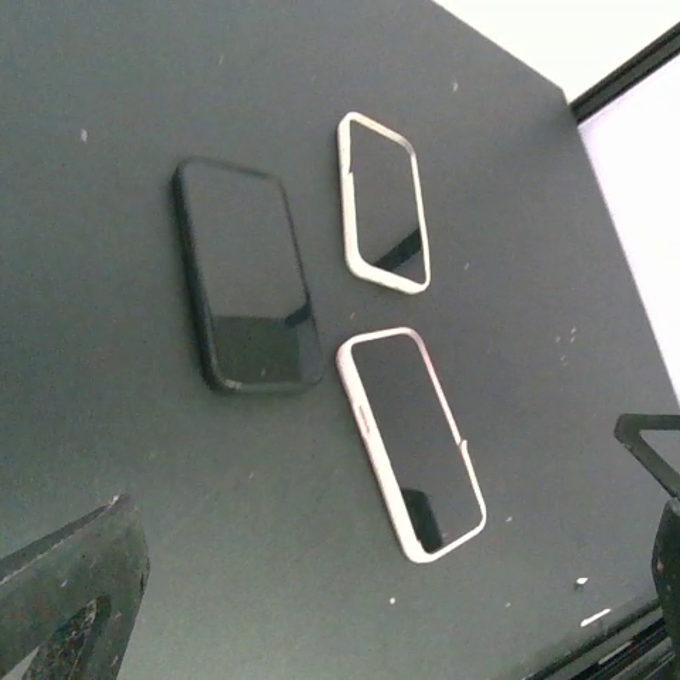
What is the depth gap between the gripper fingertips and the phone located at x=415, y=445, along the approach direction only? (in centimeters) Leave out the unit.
24.6
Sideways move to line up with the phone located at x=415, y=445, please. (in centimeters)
right by 0.9
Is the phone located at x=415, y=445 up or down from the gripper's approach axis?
down
